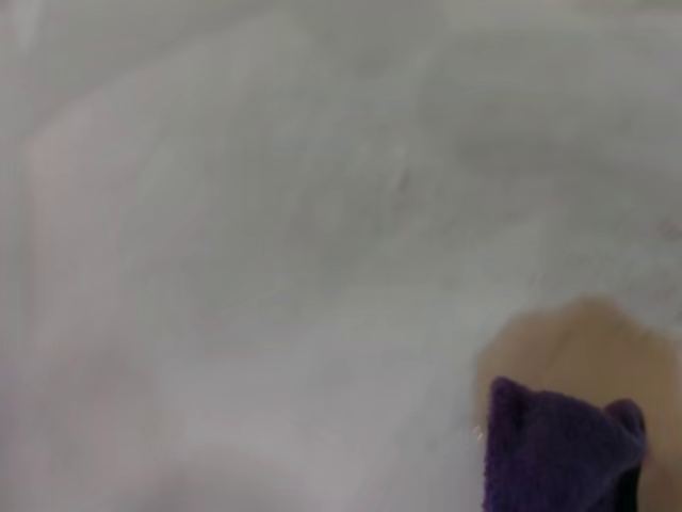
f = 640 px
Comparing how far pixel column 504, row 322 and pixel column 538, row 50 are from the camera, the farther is pixel column 538, row 50.
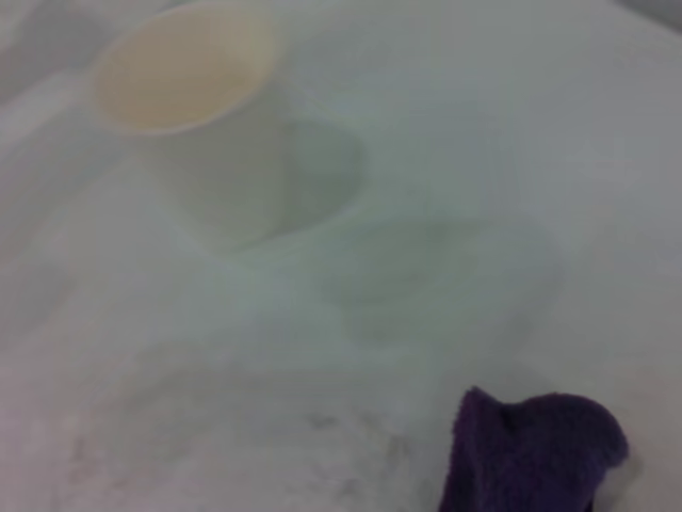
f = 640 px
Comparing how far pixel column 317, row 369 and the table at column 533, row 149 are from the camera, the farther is the table at column 533, row 149.
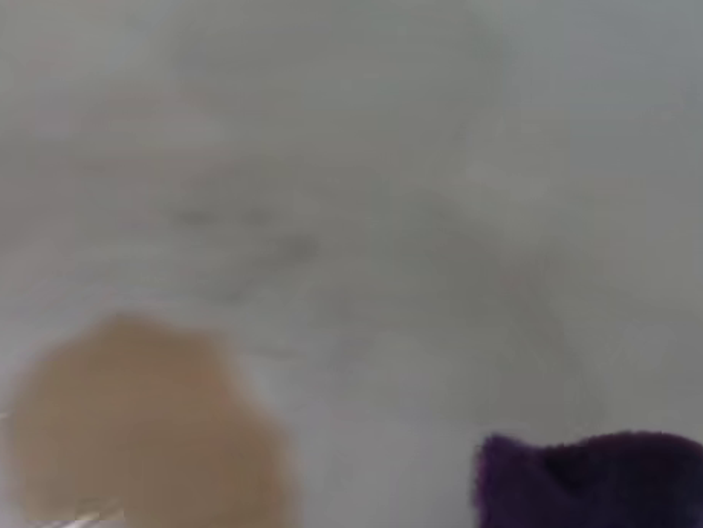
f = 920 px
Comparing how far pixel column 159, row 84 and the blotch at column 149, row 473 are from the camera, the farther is pixel column 159, row 84.
